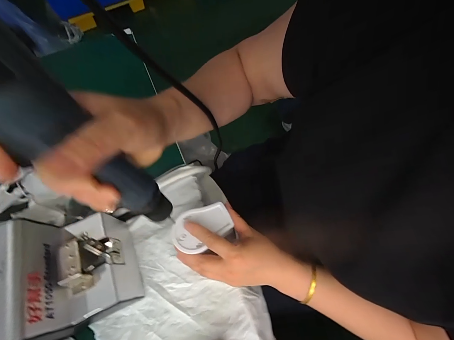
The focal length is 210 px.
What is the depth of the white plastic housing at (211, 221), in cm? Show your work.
Endpoints: (173, 242), (230, 215)
Physical size ≈ 9.4 cm
Size in pixels = √((230 - 173)² + (242 - 215)²) = 63 px
Distance from the camera = focal length × physical size / size in pixels = 210 × 9.4 / 63 = 31.3 cm
